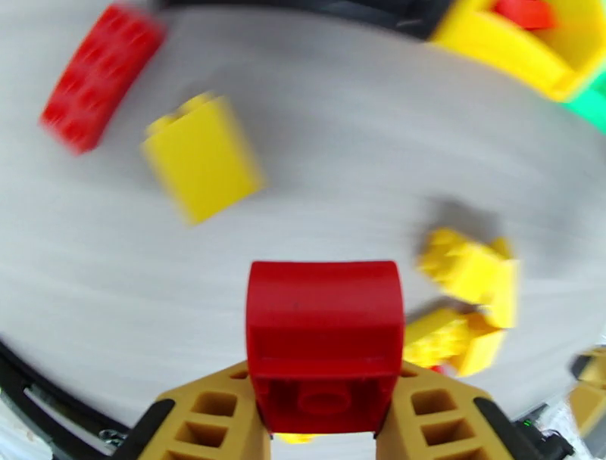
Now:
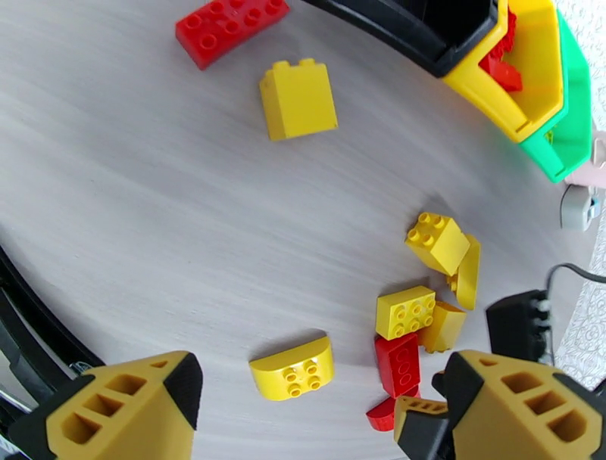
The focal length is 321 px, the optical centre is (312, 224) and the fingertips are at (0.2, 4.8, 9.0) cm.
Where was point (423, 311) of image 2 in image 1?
[444, 343]
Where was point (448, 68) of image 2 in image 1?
[431, 23]
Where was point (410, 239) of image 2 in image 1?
[417, 268]
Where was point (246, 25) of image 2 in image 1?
[111, 78]
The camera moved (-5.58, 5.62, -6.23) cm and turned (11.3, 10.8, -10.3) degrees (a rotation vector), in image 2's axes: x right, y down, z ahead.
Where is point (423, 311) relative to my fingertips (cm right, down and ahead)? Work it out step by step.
Same point in image 1: (444, 343)
Lens distortion: small
Without the rotation = (444, 343) rotated by (-11.3, -10.8, 10.3) degrees = (358, 431)
Shift in y = 431 − 311 = 120 px
Pixels from centre = 431 − 224 = 207 px
Depth = (focal length × move down − pixels from centre × move ahead) ÷ shift = (321 × 5.62 − 207 × (-6.23)) ÷ 120 = (1804.02 − (-1289.61)) ÷ 120 = 3093.63 ÷ 120 = 25.8 cm
Right of the camera ≈ 9.6 cm
Down from the camera ≈ 7.5 cm
Offset = (right, down, depth) − fingertips = (9.6, 7.5, 25.8) − (0.2, 4.8, 9.0) = (9.4, 2.7, 16.8) cm
Is that point where the fingertips would close? no
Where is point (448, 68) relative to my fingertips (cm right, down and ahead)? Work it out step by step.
Same point in image 1: (431, 23)
Lens distortion: too large to triangulate
Depth by eye ≈ 19.2 cm
Right of the camera ≈ 9.7 cm
Down from the camera ≈ -11.2 cm
Offset = (right, down, depth) − fingertips = (9.7, -11.2, 19.2) − (0.2, 4.8, 9.0) = (9.5, -16.0, 10.2) cm
Is that point where the fingertips would close? no
